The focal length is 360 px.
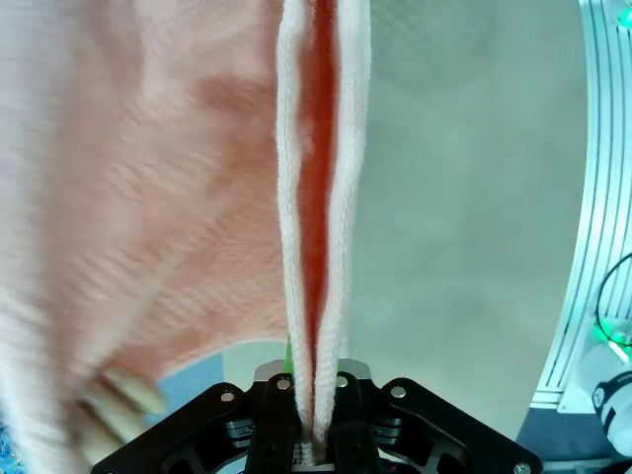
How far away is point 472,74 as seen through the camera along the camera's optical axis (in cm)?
43.5

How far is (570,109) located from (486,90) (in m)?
0.13

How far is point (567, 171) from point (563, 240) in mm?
102

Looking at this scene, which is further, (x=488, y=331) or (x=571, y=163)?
(x=488, y=331)

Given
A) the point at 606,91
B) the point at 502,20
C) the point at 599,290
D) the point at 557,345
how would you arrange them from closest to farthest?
the point at 502,20 < the point at 606,91 < the point at 599,290 < the point at 557,345

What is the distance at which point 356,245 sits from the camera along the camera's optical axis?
1.794 ft

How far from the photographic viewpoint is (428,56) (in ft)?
1.47

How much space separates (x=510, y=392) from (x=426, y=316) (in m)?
0.22

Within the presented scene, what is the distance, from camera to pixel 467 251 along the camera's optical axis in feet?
1.62

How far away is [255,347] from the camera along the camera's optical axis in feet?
2.15

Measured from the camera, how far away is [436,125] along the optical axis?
469 millimetres

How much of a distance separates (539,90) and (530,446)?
1.82 metres

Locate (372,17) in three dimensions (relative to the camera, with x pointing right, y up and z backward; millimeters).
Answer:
(86, 336, -457)

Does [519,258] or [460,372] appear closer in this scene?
[519,258]

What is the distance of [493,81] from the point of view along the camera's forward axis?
42.7 cm

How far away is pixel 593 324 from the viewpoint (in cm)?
56.3

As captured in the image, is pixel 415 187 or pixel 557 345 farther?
pixel 557 345

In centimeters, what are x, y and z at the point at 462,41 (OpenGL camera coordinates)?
(21.1, 28.7, -42.7)

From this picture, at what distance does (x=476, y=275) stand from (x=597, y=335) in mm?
378

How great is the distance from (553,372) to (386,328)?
16.82 inches

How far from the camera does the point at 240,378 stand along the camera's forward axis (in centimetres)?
68.7

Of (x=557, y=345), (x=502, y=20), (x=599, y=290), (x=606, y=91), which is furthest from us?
(x=557, y=345)

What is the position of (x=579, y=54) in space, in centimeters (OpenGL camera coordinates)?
(38.8, 27.6, -36.9)
